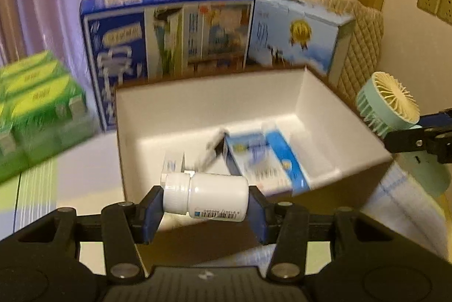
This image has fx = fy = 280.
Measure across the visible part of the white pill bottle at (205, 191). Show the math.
Physical span: about 2.5 cm
Edge pixels: (204, 219), (207, 174)
Span in the image = sqrt((207 - 204)^2 + (219 - 174)^2) = 45 px
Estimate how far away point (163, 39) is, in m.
0.408
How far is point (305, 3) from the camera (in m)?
0.506
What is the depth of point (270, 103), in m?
0.505
